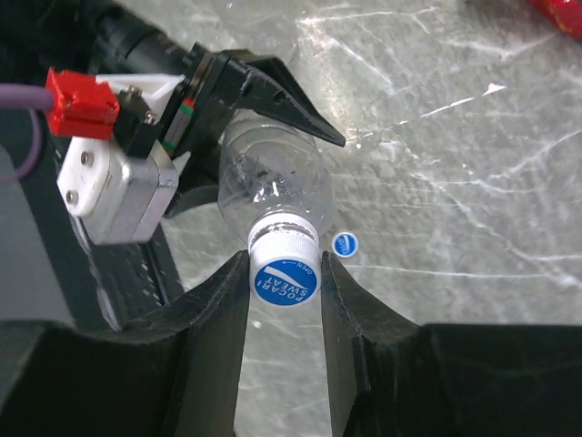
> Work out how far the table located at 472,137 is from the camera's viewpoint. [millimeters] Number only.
400
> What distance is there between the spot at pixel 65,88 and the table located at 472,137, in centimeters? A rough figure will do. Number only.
40
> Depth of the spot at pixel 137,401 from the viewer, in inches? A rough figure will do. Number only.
2
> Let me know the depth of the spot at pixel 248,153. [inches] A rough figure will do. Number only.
7
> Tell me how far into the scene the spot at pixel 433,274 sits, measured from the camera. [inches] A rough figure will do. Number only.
16
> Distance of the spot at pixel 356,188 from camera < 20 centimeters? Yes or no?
No.
